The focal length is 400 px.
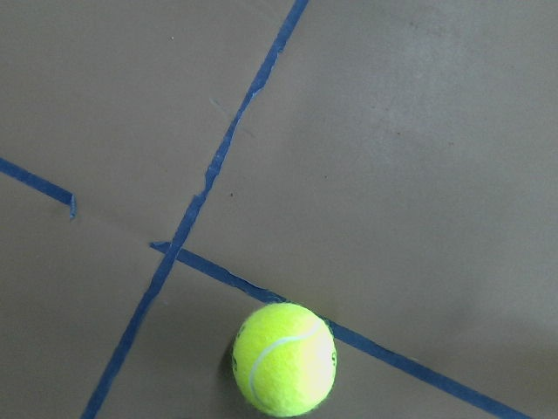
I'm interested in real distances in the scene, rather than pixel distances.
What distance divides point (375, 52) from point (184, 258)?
0.728 ft

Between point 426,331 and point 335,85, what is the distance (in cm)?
20.0

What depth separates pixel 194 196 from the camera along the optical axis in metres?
0.315

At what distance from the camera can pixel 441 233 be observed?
0.305 meters

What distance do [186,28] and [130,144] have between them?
106 millimetres

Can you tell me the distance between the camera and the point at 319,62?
324 mm

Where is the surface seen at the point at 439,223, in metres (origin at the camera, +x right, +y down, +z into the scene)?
(0.121, 0.011, 0.306)

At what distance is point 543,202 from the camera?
30.5 cm

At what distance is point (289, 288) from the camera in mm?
304

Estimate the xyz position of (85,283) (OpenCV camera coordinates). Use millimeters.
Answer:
(-149, 58, 309)

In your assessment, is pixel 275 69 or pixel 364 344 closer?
pixel 364 344

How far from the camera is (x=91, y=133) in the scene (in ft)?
1.062

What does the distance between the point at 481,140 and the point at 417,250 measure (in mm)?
100

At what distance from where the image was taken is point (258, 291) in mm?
304

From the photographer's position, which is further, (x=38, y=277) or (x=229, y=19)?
(x=229, y=19)

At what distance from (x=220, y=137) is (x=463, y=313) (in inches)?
8.97

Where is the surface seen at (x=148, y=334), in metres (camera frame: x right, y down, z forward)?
(-0.099, 0.095, 0.303)

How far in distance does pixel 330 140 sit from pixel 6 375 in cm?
30.5

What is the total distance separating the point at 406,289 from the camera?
30.1cm

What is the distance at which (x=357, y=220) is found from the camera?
308 millimetres
